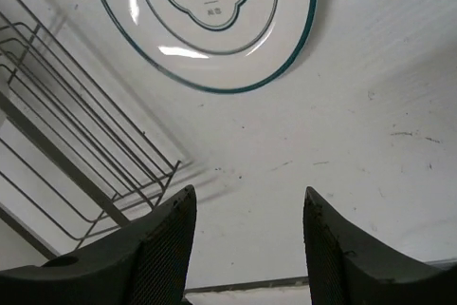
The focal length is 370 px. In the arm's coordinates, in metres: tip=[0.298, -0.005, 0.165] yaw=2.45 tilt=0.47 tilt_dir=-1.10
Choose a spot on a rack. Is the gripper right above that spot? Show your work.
Rack: at (50, 99)
Going straight down, the gripper lands at: (352, 45)
Offset right in the image ≈ -0.360 m
Offset up in the image ≈ -0.139 m
Image right, in the arm's axes = (cos(yaw), sin(yaw)) = (cos(2.45), sin(2.45)) = (-0.770, 0.638)
Image up, in the arm's axes = (-sin(yaw), cos(yaw)) = (-0.638, -0.770)
Move = offset right × image right + offset up × image up = -0.360 × (-0.770, 0.638) + (-0.139) × (-0.638, -0.770) = (0.366, -0.123) m
New position = tip + move = (0.298, -0.005) + (0.366, -0.123) = (0.664, -0.128) m
Distance to move = √(0.366² + (-0.123)²) = 0.386 m
Lined up (within 0.02 m)? 0.386 ≥ 0.02, so no
